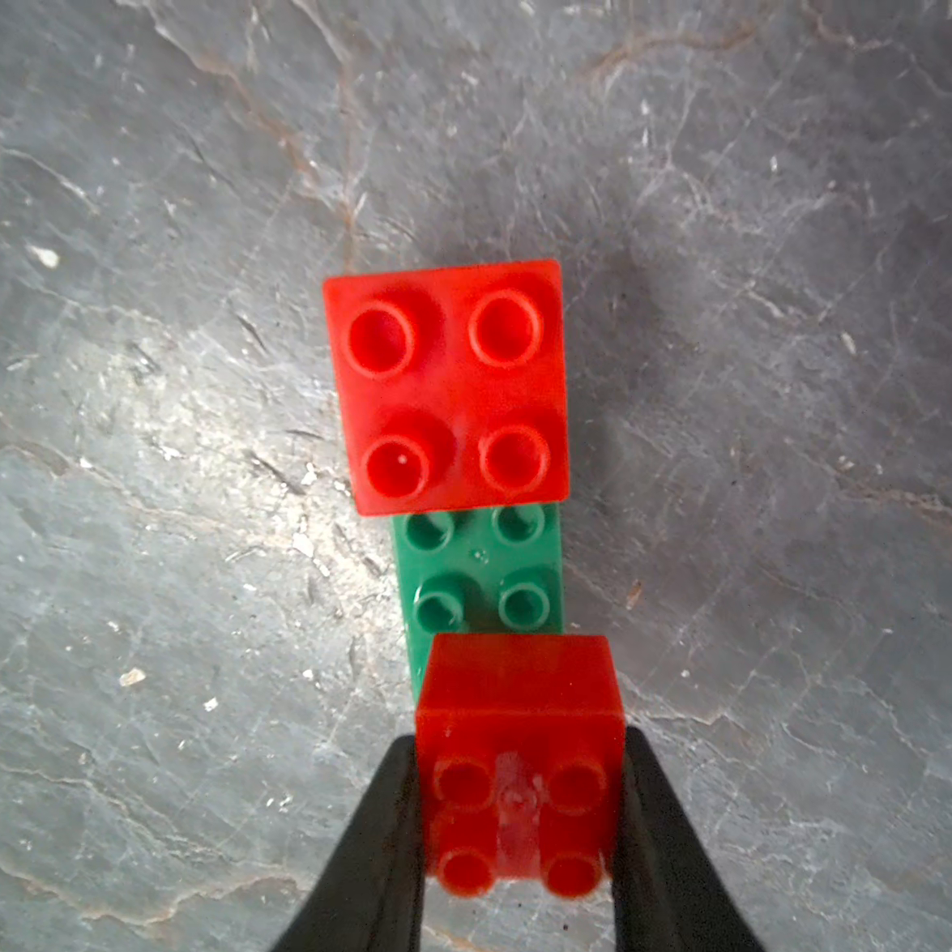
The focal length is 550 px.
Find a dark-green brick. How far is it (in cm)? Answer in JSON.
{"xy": [479, 573], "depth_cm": 10.0}
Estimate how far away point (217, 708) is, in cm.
13.4
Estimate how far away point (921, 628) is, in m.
0.131
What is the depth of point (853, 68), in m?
0.100
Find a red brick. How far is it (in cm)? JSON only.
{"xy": [515, 687], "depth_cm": 8.7}
